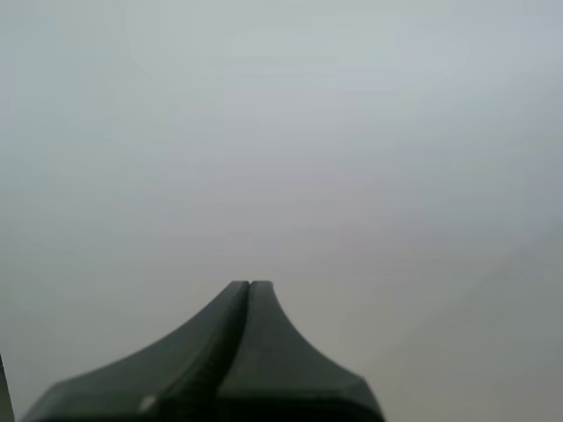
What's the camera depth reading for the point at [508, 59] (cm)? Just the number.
44.9
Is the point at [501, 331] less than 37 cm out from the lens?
no
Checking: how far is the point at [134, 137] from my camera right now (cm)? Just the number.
48.4
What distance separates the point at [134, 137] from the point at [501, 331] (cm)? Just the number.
60.6
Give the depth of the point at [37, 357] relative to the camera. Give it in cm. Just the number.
53.9
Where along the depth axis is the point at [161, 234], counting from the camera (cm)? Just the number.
50.3
